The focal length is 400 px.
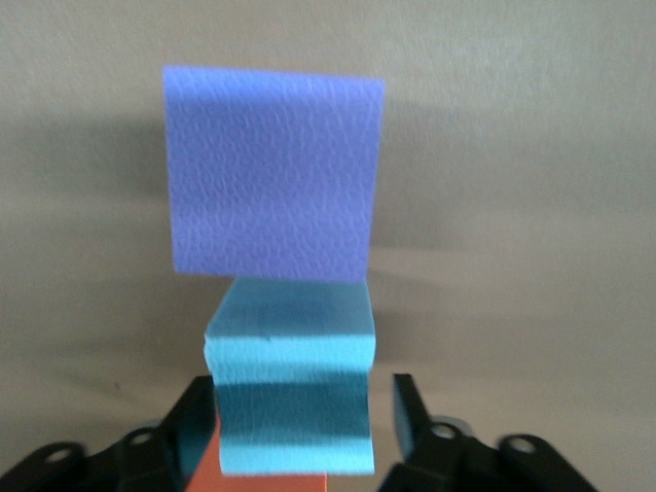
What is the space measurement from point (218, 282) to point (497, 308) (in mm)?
133

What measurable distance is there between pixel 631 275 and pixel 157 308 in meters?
0.225

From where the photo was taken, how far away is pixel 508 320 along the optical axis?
0.191m

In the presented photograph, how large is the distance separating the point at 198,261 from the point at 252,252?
0.056ft

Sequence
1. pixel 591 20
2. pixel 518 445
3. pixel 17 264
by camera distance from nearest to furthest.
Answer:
pixel 518 445 → pixel 591 20 → pixel 17 264

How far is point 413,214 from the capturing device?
0.175 metres

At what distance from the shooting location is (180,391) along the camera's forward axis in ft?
0.687

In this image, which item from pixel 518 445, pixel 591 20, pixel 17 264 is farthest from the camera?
pixel 17 264

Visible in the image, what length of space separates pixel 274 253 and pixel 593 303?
0.524ft

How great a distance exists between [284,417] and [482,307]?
0.109 m

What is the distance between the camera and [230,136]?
109 millimetres

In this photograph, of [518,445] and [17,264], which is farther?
[17,264]

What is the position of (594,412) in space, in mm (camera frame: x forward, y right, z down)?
(207, 141, 88)

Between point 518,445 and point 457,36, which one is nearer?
point 518,445

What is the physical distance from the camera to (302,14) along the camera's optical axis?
15.1 cm

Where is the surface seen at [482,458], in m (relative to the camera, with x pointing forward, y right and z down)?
(0.106, 0.042, 0.057)

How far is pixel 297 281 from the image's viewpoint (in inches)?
6.07

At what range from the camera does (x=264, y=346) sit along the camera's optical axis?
12.5 cm

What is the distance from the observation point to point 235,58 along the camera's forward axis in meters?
0.157

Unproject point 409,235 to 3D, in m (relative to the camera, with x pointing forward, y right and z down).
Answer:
(0.178, 0.037, -0.005)

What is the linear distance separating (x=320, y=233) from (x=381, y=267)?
0.074m

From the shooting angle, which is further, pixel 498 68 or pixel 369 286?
pixel 369 286

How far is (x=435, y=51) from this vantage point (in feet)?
0.506
